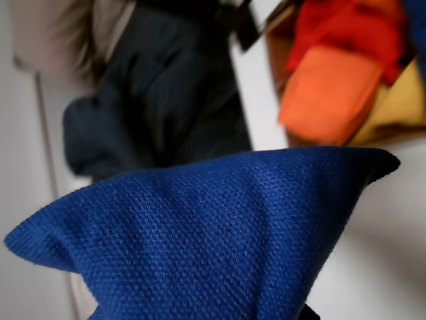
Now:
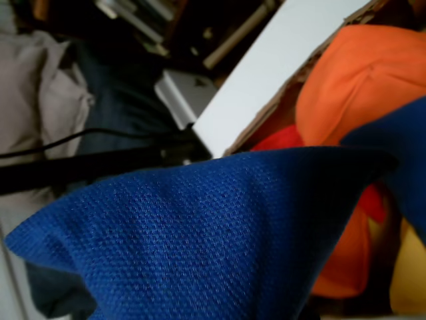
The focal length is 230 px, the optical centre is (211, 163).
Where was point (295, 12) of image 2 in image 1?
out of view
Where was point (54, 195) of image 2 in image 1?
[94, 79]
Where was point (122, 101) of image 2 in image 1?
out of view
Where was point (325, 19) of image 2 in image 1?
out of view
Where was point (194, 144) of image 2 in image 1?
[245, 21]
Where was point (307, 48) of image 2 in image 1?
out of view
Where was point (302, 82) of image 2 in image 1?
out of view
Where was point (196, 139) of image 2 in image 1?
[248, 17]
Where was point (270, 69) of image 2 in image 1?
out of view
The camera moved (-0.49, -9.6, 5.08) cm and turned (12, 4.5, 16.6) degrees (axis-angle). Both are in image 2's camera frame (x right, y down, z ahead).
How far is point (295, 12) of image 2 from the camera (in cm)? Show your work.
Match in image 1: out of view, so can't triangulate
Depth by eye ≈ 19.9 cm
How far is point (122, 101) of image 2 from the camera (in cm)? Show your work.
Match in image 1: out of view, so can't triangulate
Depth by eye ≈ 54.2 cm
